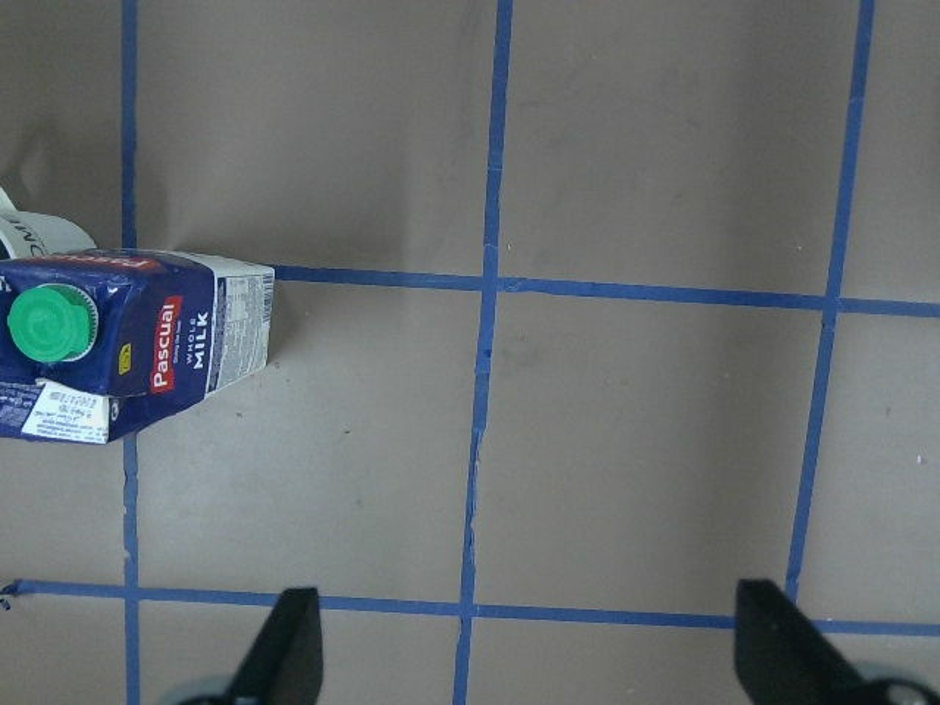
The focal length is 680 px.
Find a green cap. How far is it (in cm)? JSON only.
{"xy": [53, 316], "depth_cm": 27.2}
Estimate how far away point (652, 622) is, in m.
0.508
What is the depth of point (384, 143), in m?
0.456
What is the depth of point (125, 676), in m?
0.510
